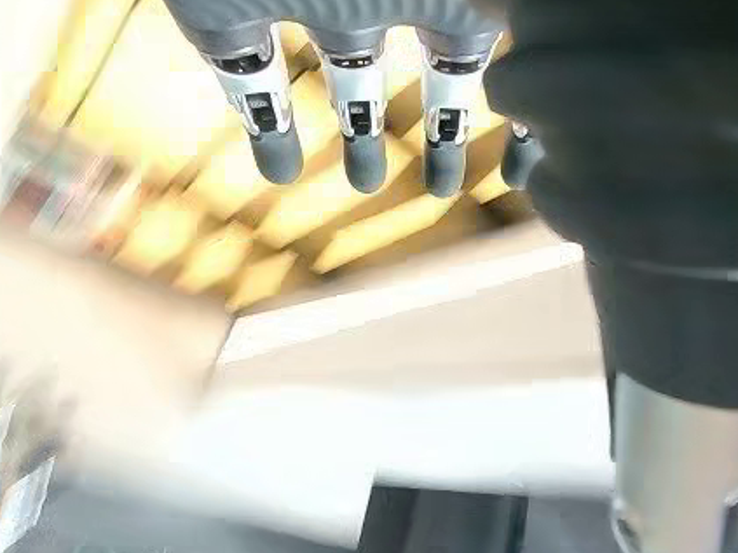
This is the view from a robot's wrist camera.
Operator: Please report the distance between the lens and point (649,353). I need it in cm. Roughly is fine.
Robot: 7 cm
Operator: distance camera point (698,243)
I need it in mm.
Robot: 53 mm
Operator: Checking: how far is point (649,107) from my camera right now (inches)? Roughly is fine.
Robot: 2 in
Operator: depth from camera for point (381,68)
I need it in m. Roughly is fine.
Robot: 0.15 m
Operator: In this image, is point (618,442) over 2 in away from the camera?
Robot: Yes
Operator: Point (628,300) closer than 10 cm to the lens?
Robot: Yes
